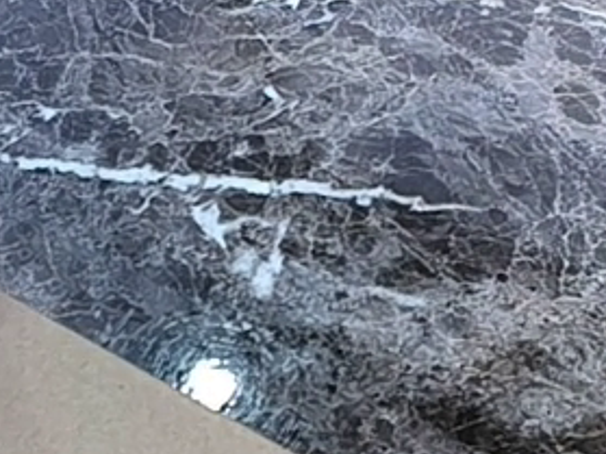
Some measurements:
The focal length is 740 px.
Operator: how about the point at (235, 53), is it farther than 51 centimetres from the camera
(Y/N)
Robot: N
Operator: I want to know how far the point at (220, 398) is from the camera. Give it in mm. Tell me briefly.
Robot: The distance between the lens and the point at (220, 398) is 211 millimetres.
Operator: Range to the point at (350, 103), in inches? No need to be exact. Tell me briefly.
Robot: The point at (350, 103) has a depth from the camera of 10 inches.
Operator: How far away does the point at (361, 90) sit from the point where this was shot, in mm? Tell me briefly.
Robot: The point at (361, 90) has a depth from the camera of 260 millimetres.
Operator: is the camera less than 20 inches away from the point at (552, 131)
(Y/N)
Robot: Y
